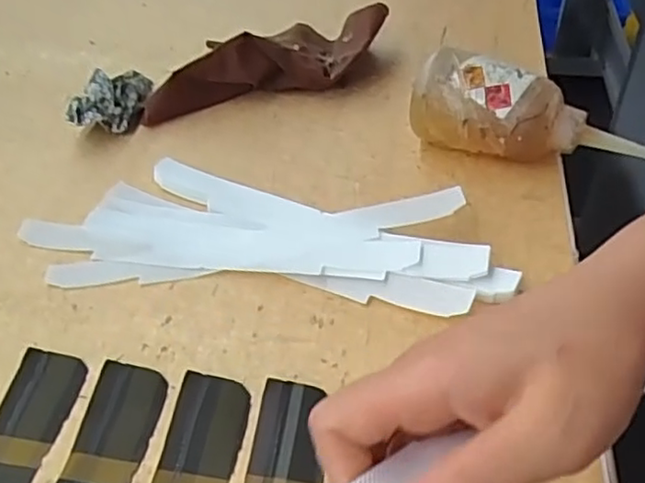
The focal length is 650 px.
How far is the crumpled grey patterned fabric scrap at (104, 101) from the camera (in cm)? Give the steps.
Edges: (68, 102), (145, 102)
Real span ~ 6.2 cm
Apparent span = 145 - 68 = 77 px
Depth = focal length * real span / apparent span = 650 * 6.2 / 77 = 52.3 cm
